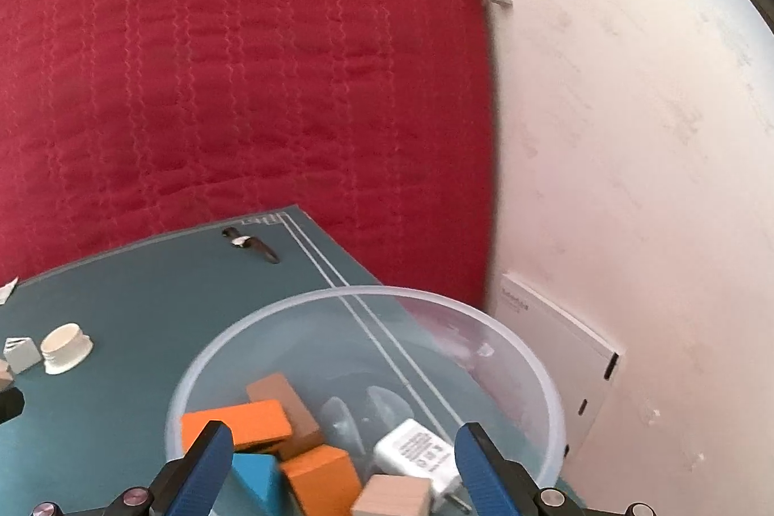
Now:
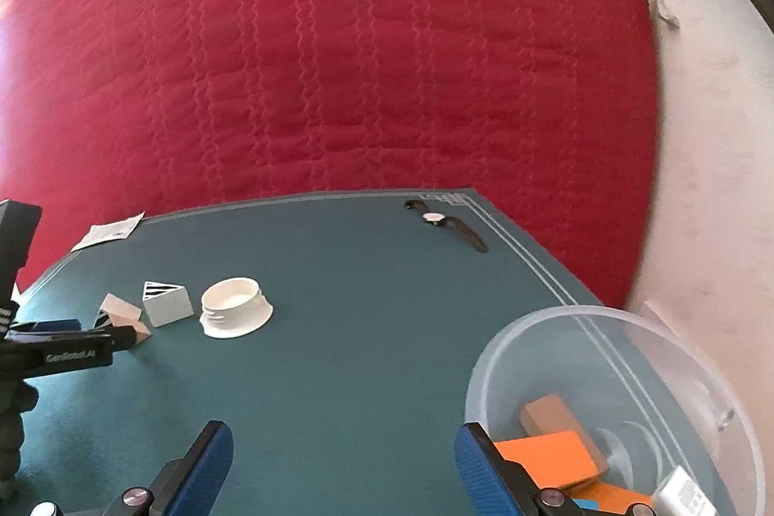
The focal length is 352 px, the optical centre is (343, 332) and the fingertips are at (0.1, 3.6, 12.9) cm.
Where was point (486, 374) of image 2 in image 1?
[197, 366]
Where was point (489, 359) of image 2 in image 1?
[209, 351]
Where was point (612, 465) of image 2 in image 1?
[339, 427]
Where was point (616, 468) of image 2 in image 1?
[341, 429]
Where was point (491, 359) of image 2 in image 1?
[212, 351]
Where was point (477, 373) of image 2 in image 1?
[192, 367]
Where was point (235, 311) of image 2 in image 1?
[62, 351]
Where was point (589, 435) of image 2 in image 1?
[304, 403]
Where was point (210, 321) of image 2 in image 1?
[48, 362]
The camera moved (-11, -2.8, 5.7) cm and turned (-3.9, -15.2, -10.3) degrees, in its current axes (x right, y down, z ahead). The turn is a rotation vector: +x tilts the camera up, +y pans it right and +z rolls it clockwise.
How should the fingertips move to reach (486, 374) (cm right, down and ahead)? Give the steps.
Same point in image 1: (197, 366)
Lens distortion: too large to triangulate
Depth ≈ 17.4 cm
Right of the camera ≈ 7.6 cm
Down from the camera ≈ 2.2 cm
From the fingertips = (right, down, depth) − fingertips = (7.6, 2.2, 17.4) − (0.1, 3.6, 12.9) = (7.5, -1.4, 4.5) cm
Between the fingers? no
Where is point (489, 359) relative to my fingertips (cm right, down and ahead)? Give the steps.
Same point in image 1: (209, 351)
Lens distortion: too large to triangulate
Depth ≈ 18.4 cm
Right of the camera ≈ 8.2 cm
Down from the camera ≈ 1.5 cm
From the fingertips = (right, down, depth) − fingertips = (8.2, 1.5, 18.4) − (0.1, 3.6, 12.9) = (8.1, -2.1, 5.5) cm
Between the fingers? no
